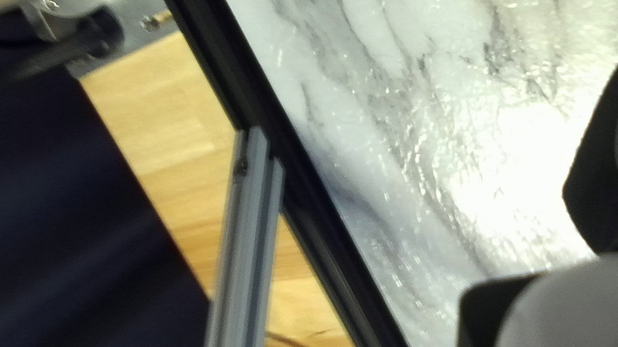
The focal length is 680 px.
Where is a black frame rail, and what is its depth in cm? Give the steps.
Location: (204, 11)
Edges: (218, 97), (263, 72)
Apparent size = √((263 - 218)² + (97 - 72)²) = 51 px
Physical size ≈ 2.6 cm
Distance from the camera = focal length · physical size / apparent size = 680 · 2.6 / 51 = 34.7 cm
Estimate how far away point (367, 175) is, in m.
0.339
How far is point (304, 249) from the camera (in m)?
0.368
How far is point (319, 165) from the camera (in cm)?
35.2
